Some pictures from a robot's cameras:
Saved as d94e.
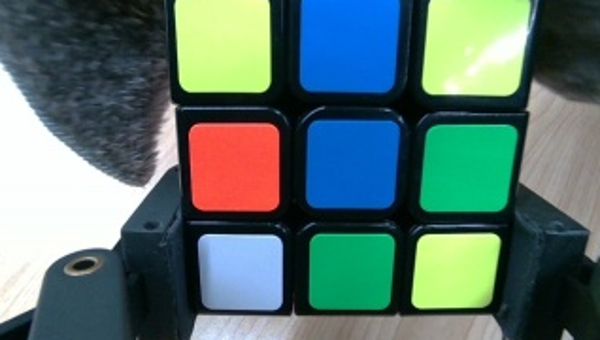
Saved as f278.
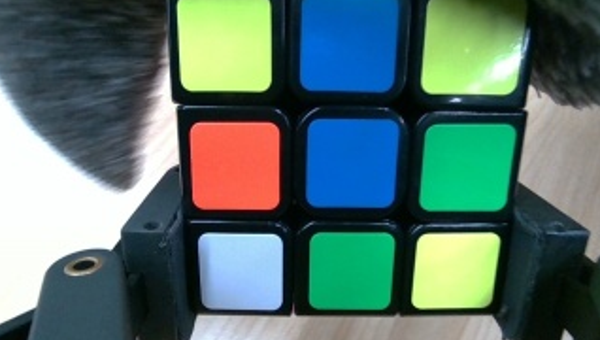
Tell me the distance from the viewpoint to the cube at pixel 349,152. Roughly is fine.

3 inches

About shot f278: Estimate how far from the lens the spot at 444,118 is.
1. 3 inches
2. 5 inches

1.

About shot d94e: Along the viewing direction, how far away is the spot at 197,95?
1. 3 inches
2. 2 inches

1.

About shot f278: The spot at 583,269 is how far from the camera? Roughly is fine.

3 inches

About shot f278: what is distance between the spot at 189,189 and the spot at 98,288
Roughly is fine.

1 inch

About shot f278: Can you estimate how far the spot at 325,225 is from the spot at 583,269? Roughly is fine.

2 inches

